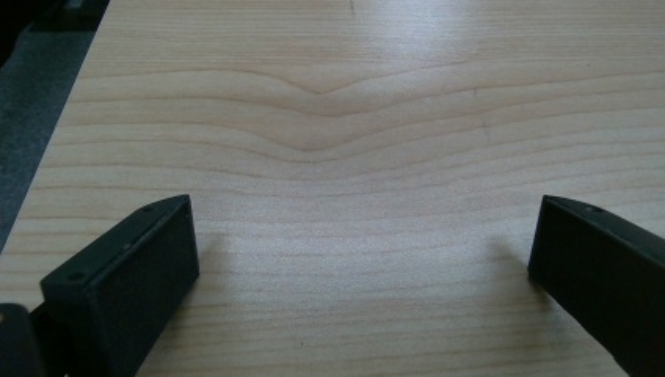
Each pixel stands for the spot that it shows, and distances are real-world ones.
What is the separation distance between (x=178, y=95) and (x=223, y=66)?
2.0 cm

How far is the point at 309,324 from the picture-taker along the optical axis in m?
0.091

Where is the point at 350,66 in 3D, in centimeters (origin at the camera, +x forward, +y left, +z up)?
(13.1, -0.7, 4.7)

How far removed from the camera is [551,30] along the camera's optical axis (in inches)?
5.52

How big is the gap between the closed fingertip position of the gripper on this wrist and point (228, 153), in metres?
0.049

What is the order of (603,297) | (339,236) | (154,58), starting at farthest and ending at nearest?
(154,58), (339,236), (603,297)

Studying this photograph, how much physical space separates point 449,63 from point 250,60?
3.05 inches

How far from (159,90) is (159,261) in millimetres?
82

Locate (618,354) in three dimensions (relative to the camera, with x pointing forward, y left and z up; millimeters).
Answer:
(64, -54, -31)

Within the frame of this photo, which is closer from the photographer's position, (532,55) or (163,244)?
(163,244)

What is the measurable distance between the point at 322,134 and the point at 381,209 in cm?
3.4

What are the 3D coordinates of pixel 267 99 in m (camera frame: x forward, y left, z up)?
(0.124, 0.024, 0.032)

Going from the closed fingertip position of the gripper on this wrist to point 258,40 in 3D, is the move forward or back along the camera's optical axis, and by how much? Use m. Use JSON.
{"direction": "forward", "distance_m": 0.024}

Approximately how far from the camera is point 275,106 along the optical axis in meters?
0.123

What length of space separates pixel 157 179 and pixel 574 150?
139 millimetres

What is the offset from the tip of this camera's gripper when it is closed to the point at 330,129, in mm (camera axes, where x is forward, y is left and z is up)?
(5, 10, 28)

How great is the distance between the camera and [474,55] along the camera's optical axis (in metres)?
0.134

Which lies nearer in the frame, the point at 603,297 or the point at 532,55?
the point at 603,297

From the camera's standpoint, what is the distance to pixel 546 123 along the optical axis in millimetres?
120

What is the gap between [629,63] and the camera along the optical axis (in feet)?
0.433

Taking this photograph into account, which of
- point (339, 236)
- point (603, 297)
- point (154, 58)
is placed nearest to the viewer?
point (603, 297)

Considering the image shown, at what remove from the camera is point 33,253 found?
0.326 feet

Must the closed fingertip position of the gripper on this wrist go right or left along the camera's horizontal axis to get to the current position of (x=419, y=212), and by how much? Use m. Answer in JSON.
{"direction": "right", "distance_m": 0.017}

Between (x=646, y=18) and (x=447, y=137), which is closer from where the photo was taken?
(x=447, y=137)

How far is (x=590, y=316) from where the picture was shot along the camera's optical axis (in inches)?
2.74

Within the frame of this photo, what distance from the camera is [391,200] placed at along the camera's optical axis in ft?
0.350

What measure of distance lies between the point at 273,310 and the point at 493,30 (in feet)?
0.450
